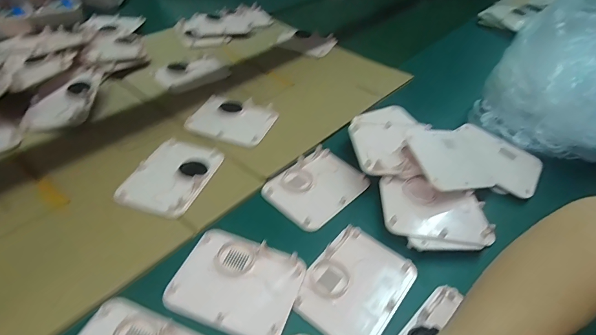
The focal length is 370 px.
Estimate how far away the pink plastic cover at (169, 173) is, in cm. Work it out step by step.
Edges: (113, 198), (223, 156)
True span ≈ 15.6 cm
Span in the image = √((223 - 113)² + (198 - 156)²) = 118 px
Distance from the camera = focal length × true span / span in the image = 370 × 15.6 / 118 = 48.9 cm
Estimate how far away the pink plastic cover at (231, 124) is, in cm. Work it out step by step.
Edges: (184, 126), (278, 114)
True span ≈ 15.2 cm
Span in the image = √((278 - 184)² + (126 - 114)²) = 95 px
Distance from the camera = focal length × true span / span in the image = 370 × 15.2 / 95 = 59.2 cm
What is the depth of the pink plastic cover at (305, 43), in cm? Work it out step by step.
Edges: (277, 39), (334, 46)
True span ≈ 12.6 cm
Span in the image = √((334 - 277)² + (46 - 39)²) = 57 px
Distance from the camera = focal length × true span / span in the image = 370 × 12.6 / 57 = 81.8 cm
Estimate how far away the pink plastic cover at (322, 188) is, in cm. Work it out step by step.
Edges: (283, 214), (345, 161)
True span ≈ 11.0 cm
Span in the image = √((345 - 283)² + (214 - 161)²) = 82 px
Distance from the camera = focal length × true span / span in the image = 370 × 11.0 / 82 = 49.6 cm
